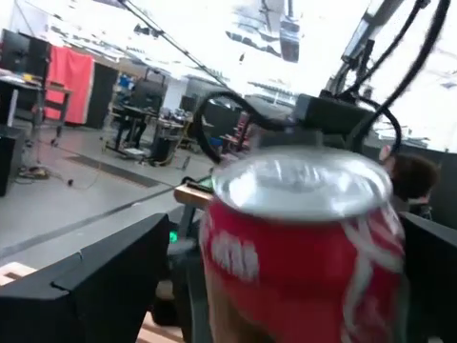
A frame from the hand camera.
The can located at [301, 249] closer than 20 millimetres to the fingertips? Return a boolean. -> False
